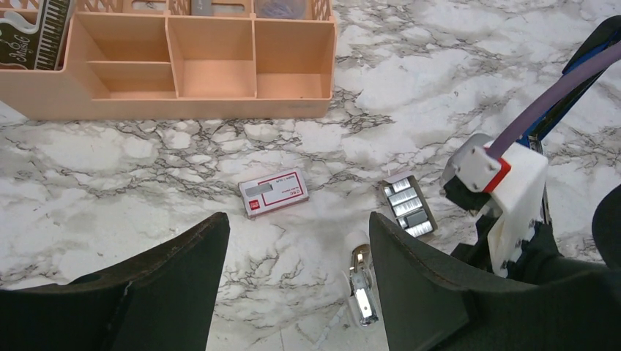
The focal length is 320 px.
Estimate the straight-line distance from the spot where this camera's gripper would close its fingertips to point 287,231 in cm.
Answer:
19.7

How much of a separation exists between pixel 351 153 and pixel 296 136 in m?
0.067

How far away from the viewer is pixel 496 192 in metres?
0.172

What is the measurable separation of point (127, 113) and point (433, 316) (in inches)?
14.39

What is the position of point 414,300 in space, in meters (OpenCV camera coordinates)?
(0.027, 0.032, 0.084)

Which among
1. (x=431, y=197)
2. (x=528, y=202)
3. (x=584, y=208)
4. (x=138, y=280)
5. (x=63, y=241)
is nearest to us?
(x=138, y=280)

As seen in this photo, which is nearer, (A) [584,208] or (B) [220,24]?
(B) [220,24]

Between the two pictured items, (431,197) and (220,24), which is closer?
(220,24)

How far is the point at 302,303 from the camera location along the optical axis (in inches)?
12.69

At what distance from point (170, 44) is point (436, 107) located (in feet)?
1.053

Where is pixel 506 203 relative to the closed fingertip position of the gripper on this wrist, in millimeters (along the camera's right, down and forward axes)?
(112, -6, 22)

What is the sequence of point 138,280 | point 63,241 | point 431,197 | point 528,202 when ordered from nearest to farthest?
point 138,280, point 528,202, point 63,241, point 431,197

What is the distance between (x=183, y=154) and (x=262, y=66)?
0.138 meters

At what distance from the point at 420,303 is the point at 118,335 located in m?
0.068

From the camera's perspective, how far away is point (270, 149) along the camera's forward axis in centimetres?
36.5

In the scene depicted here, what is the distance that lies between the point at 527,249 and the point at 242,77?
0.314 metres

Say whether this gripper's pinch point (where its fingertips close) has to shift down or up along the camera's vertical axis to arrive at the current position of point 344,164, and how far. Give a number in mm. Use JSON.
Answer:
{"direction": "up", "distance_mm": 36}

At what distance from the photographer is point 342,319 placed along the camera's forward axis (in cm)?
32.4

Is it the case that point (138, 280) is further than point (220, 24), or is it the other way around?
point (220, 24)

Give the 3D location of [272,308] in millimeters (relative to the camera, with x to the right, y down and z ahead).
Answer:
(-42, 130, 317)

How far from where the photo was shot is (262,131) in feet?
1.215

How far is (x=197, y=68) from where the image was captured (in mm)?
355

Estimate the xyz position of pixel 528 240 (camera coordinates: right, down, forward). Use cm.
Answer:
(13.8, 3.9, 20.1)

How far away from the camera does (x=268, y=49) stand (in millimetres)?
347

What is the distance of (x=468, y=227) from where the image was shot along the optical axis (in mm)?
372

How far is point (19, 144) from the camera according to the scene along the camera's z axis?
0.328 meters

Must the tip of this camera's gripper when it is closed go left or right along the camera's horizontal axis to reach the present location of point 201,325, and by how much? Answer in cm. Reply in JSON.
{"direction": "left", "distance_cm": 3.2}
